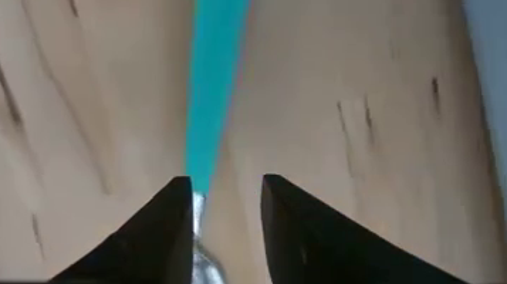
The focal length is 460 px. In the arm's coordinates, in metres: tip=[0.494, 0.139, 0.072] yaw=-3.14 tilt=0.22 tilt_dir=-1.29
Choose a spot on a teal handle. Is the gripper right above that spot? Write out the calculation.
Teal handle: pixel (222, 27)
Where the gripper would land: (227, 137)
Offset right in the image ≈ -0.003 m
Offset up in the image ≈ 0.043 m
Image right, in the arm's axes = (cos(yaw), sin(yaw)) = (cos(-3.14), sin(-3.14)) = (-1.000, -0.002)
Image up, in the arm's axes = (-sin(yaw), cos(yaw)) = (0.002, -1.000)
Move = offset right × image right + offset up × image up = -0.003 × (-1.000, -0.002) + 0.043 × (0.002, -1.000) = (0.003, -0.043) m
New position = tip + move = (0.494, 0.139) + (0.003, -0.043) = (0.497, 0.096) m
Length of the move = √(0.003² + (-0.043)²) = 0.043 m
Lined up (within 0.02 m)? 0.043 ≥ 0.02, so no
